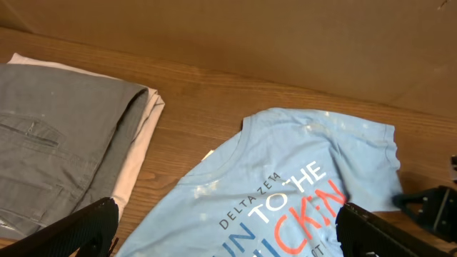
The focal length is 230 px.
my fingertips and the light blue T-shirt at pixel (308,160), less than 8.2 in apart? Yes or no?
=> No
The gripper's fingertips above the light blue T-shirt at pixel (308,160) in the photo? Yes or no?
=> No
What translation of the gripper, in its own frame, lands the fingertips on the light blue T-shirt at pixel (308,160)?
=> 6.0 in to the right, then 7.0 in down, then 12.0 in forward
